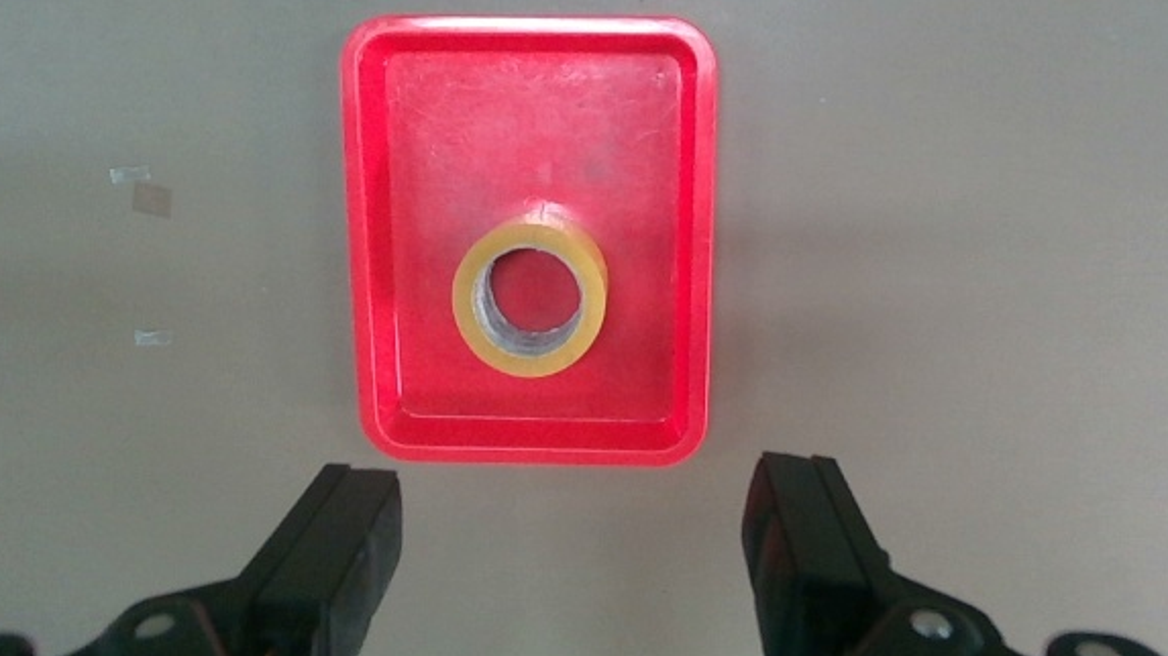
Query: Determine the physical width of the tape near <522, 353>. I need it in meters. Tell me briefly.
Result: 0.119 meters
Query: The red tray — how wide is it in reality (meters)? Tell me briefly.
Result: 0.264 meters, roughly.
